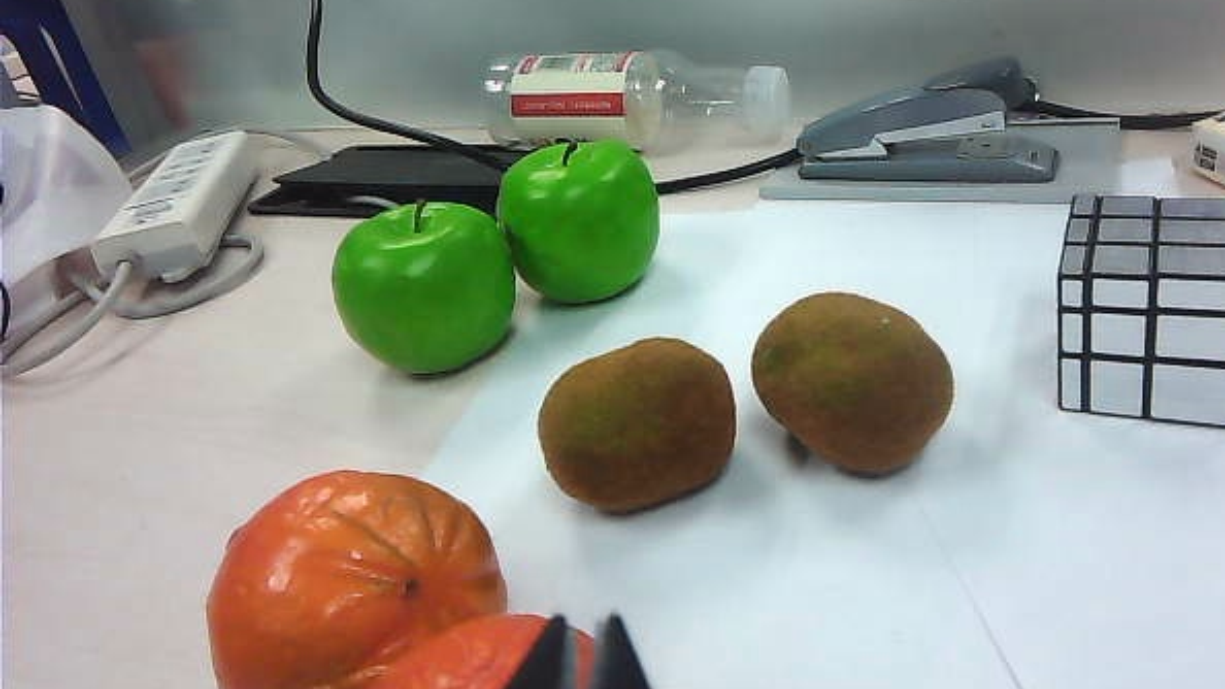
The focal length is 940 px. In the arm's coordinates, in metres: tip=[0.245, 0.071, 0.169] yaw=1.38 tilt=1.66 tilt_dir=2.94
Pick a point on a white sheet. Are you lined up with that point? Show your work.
White sheet: at (992, 553)
Where the gripper would land if lowered straight down: below the image
Error right in the image ≈ 0.077 m
Error up in the image ≈ 0.151 m
Image right, in the arm's axes = (cos(yaw), sin(yaw)) = (cos(1.38), sin(1.38)) = (0.190, 0.982)
Image up, in the arm's axes = (-sin(yaw), cos(yaw)) = (-0.982, 0.190)
Move = error right × image right + error up × image up = 0.077 × (0.190, 0.982) + 0.151 × (-0.982, 0.190) = (-0.134, 0.104) m
New position = tip + move = (0.245, 0.071) + (-0.134, 0.104) = (0.111, 0.175) m
Length of the move = √((-0.134)² + 0.104²) = 0.170 m
Lined up (within 0.02 m)? 0.170 ≥ 0.02, so no
